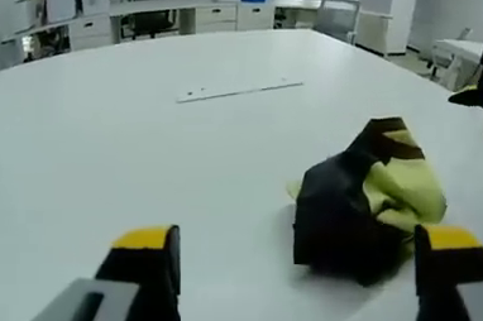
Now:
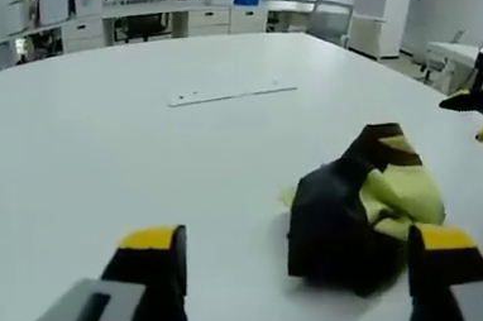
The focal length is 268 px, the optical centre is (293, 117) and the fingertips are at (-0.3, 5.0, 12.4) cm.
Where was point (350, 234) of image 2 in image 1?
[354, 226]
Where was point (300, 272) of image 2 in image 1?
[305, 261]
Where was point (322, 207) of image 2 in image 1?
[326, 199]
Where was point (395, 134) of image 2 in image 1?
[398, 128]
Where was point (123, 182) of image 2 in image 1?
[130, 178]
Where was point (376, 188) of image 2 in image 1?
[379, 180]
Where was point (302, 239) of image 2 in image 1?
[307, 231]
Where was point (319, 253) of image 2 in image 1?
[323, 245]
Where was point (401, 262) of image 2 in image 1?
[404, 253]
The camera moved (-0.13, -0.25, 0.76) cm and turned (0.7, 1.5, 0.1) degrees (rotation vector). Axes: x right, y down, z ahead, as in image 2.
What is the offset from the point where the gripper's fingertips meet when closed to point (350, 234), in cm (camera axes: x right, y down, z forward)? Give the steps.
Same point in image 1: (354, 226)
Lens distortion: too large to triangulate
Depth ≈ 19.7 cm
Right of the camera ≈ 4.6 cm
Down from the camera ≈ 9.4 cm
From the fingertips = (right, down, depth) − fingertips = (4.6, 9.4, 19.7) − (-0.3, 5.0, 12.4) = (4.9, 4.4, 7.3) cm
Between the fingers? no
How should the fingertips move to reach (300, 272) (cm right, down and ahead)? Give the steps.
Same point in image 1: (305, 261)
Lens distortion: too large to triangulate
Depth ≈ 19.7 cm
Right of the camera ≈ 0.6 cm
Down from the camera ≈ 13.0 cm
From the fingertips = (right, down, depth) − fingertips = (0.6, 13.0, 19.7) − (-0.3, 5.0, 12.4) = (0.9, 8.0, 7.3) cm
Between the fingers? no
